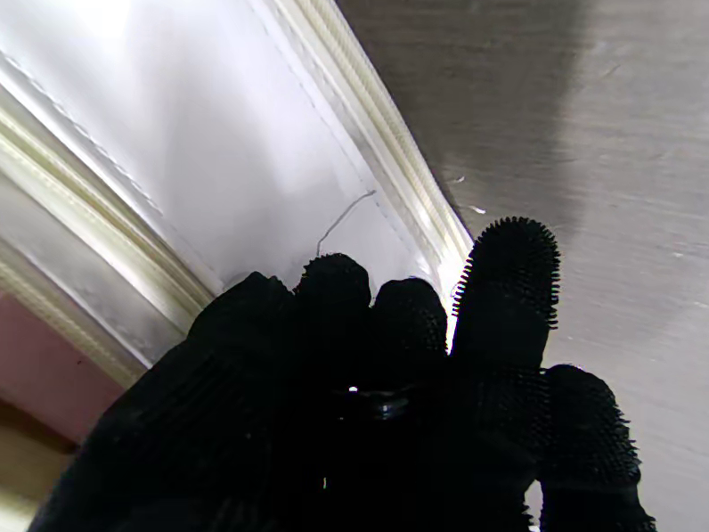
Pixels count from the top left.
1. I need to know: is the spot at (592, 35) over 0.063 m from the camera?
yes
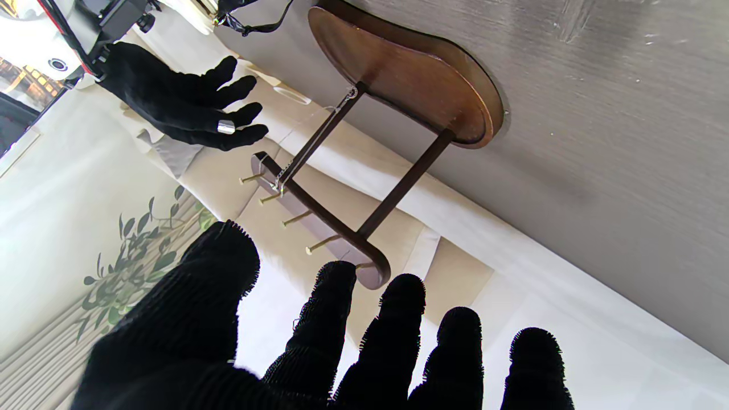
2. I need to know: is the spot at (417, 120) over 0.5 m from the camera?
no
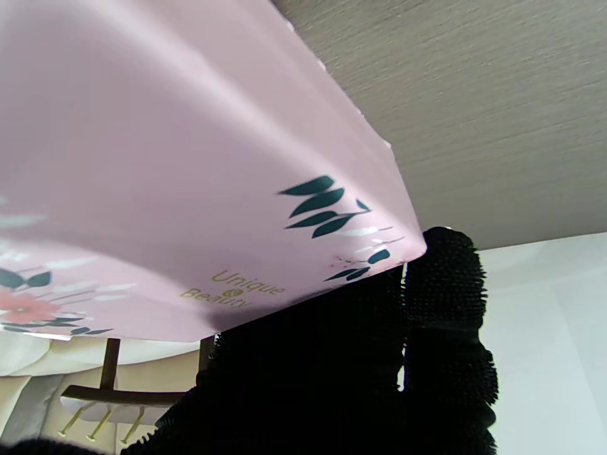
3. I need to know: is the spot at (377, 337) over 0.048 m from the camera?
yes
